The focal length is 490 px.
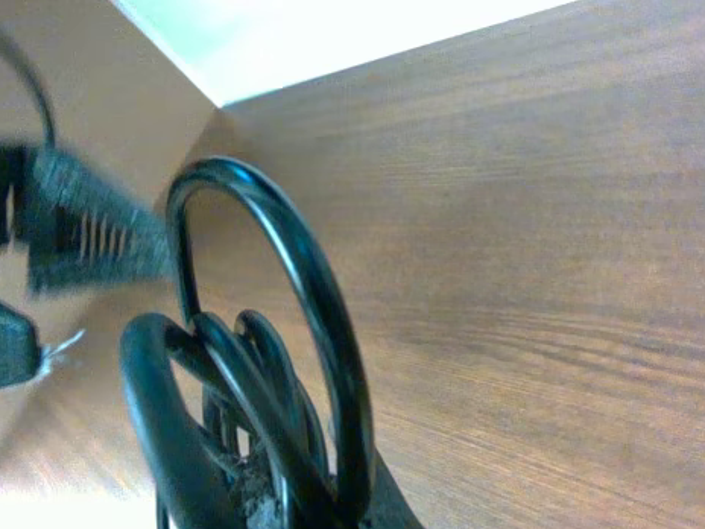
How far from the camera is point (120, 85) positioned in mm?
859

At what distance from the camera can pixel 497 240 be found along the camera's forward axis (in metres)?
0.427

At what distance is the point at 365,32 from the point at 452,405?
55.5cm

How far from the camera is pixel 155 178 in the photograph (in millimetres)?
915

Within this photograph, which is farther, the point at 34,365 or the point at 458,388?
the point at 458,388

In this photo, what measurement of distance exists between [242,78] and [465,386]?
751mm

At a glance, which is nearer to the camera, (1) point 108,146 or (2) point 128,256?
(2) point 128,256

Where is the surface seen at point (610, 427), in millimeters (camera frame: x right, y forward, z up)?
(154, 303, -98)

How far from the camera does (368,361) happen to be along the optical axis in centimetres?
43.2

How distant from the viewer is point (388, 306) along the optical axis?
17.90 inches

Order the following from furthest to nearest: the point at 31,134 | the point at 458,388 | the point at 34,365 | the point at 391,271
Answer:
1. the point at 31,134
2. the point at 391,271
3. the point at 458,388
4. the point at 34,365

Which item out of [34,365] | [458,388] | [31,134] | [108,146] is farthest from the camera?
[108,146]

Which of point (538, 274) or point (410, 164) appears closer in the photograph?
point (538, 274)

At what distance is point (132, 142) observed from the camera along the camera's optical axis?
880mm

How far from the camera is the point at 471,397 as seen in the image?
0.362m

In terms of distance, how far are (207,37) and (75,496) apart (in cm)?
73.2

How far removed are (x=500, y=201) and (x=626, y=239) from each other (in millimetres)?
114

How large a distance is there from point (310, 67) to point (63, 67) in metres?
0.411

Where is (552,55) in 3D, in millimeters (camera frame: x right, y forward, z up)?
(206, 518, 216)

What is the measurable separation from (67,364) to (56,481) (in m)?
0.213

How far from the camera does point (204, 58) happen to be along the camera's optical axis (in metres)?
0.896

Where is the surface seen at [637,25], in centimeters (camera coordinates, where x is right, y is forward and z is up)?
(26.8, 47.5, 22.6)

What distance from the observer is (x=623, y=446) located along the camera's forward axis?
0.966ft
